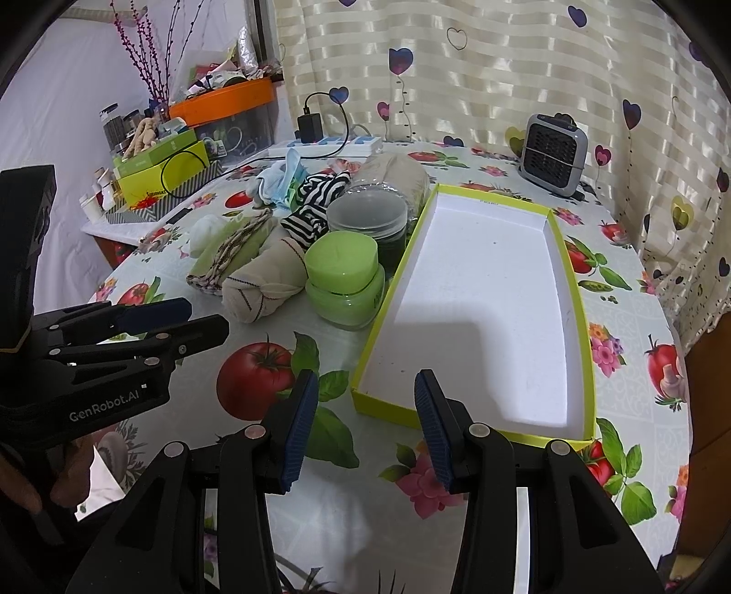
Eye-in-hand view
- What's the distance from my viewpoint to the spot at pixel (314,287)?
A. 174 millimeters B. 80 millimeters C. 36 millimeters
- A
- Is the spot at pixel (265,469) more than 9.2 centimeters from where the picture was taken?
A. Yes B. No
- B
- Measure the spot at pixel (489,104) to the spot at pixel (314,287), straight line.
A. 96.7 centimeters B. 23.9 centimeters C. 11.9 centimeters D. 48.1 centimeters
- D
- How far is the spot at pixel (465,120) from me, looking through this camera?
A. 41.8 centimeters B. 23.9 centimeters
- A
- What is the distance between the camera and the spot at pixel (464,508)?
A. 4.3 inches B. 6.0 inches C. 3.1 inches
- A
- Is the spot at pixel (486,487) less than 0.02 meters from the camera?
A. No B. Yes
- A
